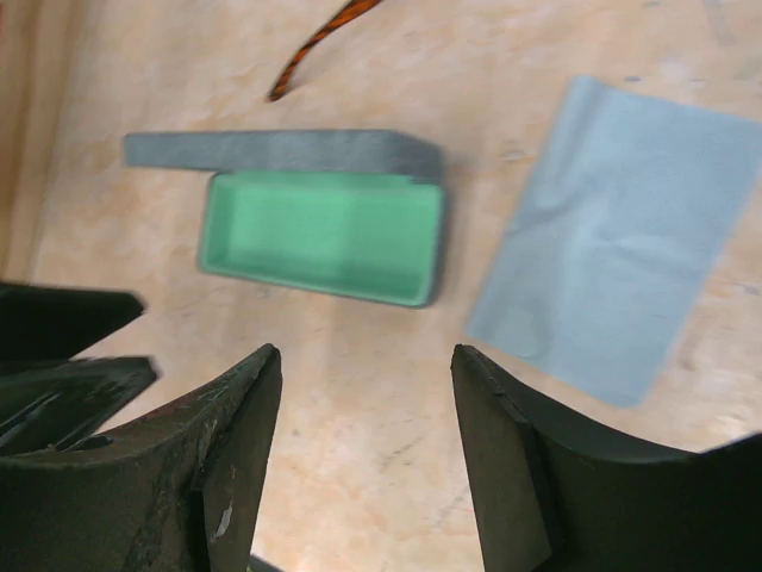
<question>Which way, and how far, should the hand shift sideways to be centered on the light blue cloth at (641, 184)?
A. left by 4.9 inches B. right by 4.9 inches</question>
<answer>B.</answer>
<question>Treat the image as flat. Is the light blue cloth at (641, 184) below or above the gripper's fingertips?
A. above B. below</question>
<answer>A.</answer>
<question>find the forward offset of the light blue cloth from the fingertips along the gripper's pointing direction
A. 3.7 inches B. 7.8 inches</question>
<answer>A.</answer>
